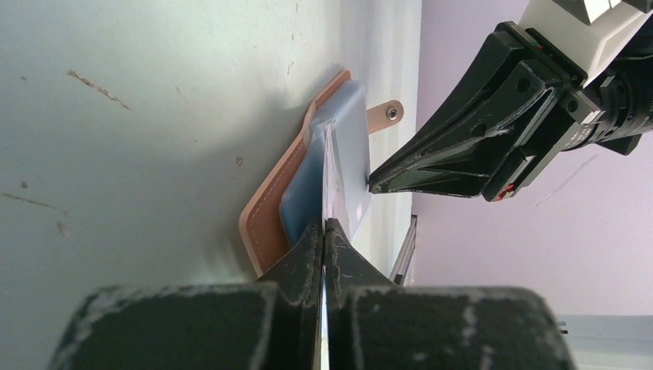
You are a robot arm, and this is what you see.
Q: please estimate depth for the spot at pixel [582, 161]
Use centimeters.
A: 58.5 centimeters.
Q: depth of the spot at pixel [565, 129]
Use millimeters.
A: 183 millimeters.
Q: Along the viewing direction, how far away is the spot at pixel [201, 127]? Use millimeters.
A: 110 millimeters.
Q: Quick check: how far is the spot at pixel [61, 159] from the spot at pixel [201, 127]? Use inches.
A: 1.7 inches.
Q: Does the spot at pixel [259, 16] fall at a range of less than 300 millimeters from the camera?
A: Yes.
